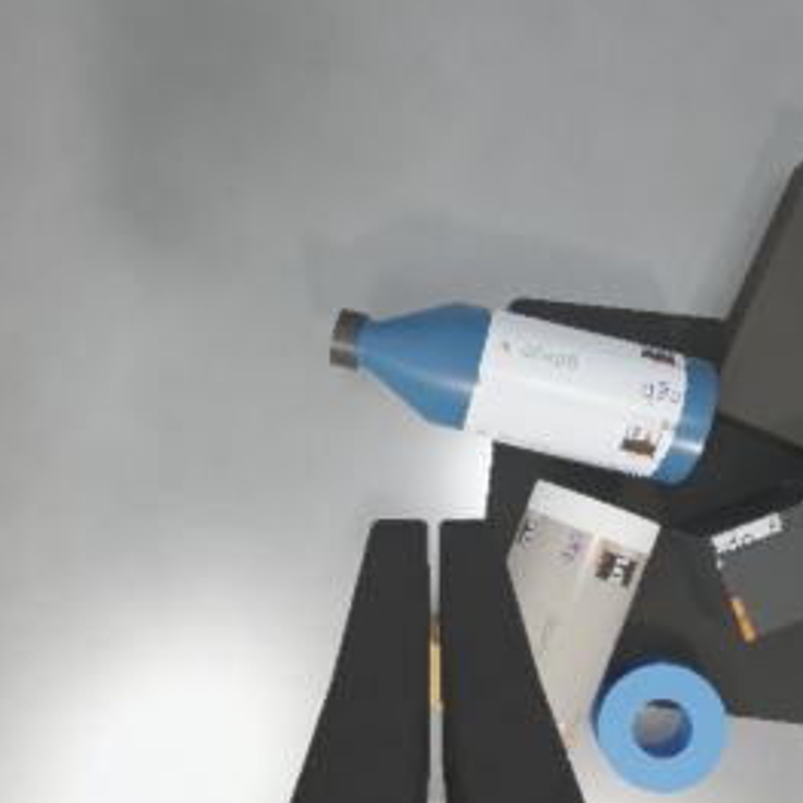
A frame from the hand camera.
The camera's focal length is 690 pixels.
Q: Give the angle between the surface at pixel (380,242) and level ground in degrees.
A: 0 deg
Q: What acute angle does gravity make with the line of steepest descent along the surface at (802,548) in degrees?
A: 90 deg
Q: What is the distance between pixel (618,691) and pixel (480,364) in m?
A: 0.190 metres
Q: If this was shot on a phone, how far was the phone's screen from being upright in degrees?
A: 84 deg
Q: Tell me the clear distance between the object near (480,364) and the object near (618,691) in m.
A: 0.097 metres
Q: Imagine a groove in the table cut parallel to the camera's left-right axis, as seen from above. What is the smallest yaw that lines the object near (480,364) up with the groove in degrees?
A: 14 deg
